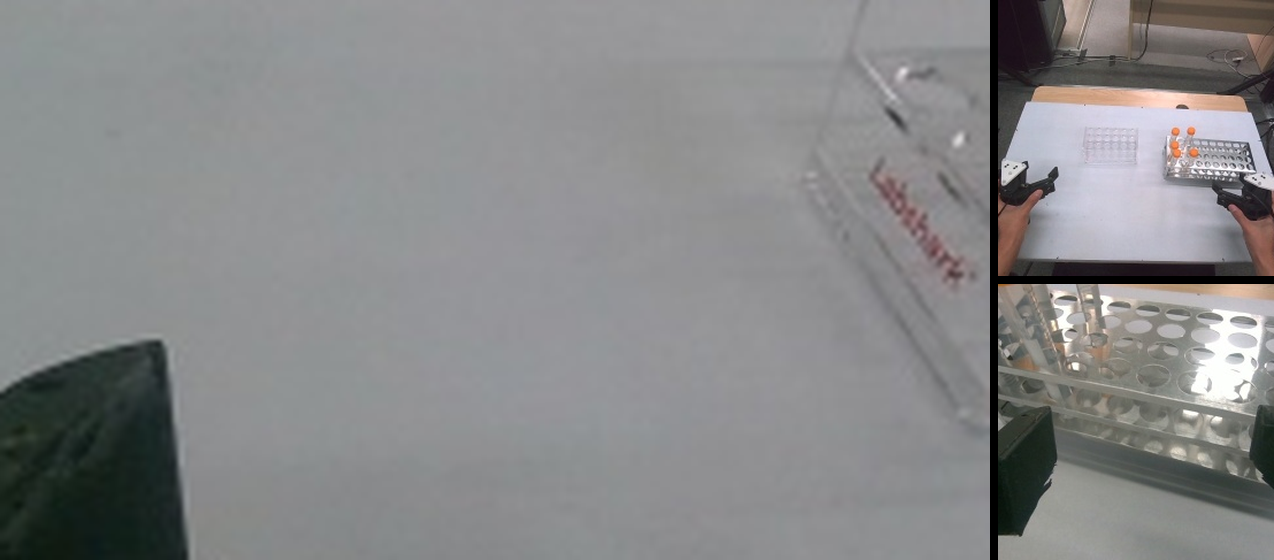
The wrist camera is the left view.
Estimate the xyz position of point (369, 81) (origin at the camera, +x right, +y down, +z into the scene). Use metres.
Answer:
(-0.029, -0.047, 0.278)

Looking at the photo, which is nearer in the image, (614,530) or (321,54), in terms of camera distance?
(614,530)

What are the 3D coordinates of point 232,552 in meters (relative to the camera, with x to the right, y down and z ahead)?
(-0.040, 0.042, 0.173)

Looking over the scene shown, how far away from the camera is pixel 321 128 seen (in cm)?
26.1

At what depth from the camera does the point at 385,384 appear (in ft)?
0.67

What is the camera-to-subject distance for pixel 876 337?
225 mm

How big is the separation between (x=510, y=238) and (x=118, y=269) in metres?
0.08

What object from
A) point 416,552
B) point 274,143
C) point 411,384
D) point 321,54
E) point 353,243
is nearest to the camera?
point 416,552

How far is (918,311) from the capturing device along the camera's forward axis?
22.0 centimetres

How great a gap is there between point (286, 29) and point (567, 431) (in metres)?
0.14

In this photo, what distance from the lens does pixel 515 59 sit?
291mm

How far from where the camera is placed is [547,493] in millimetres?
187

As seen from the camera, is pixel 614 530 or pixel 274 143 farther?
pixel 274 143

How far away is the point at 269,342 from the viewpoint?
0.21 m

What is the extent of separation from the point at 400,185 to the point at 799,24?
138 millimetres

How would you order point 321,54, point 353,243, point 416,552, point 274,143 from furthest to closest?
1. point 321,54
2. point 274,143
3. point 353,243
4. point 416,552

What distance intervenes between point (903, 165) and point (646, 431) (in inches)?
3.08

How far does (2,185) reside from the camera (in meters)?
0.23

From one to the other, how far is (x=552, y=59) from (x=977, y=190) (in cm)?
12.1

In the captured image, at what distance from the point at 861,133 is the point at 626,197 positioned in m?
0.05

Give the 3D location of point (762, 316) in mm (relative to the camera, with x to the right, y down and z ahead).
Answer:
(54, 8, 226)

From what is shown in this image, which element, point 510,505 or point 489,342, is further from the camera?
point 489,342

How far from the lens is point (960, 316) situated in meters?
0.21
